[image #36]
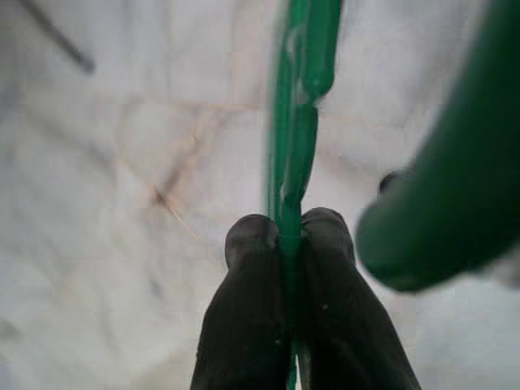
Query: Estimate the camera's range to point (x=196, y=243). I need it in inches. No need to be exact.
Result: 29 in.
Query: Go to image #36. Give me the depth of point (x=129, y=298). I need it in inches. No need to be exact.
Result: 32 in.
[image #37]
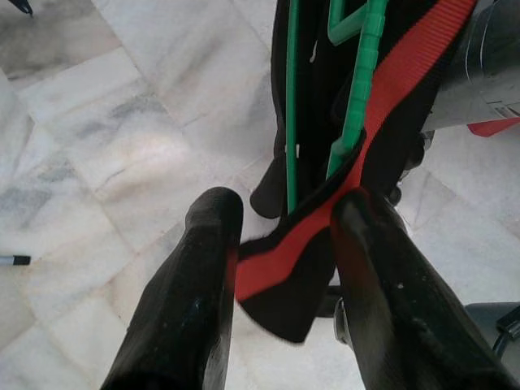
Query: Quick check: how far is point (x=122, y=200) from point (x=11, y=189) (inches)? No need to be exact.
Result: 12 in.
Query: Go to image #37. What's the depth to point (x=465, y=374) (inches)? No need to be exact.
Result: 3 in.
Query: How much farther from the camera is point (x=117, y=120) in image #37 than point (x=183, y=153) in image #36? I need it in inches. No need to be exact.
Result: 5 in.
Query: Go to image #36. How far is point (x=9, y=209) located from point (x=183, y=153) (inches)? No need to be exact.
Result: 22 in.
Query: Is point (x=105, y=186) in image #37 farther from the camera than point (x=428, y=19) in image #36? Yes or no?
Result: Yes.
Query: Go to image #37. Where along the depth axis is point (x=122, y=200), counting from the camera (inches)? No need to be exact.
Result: 32 in.
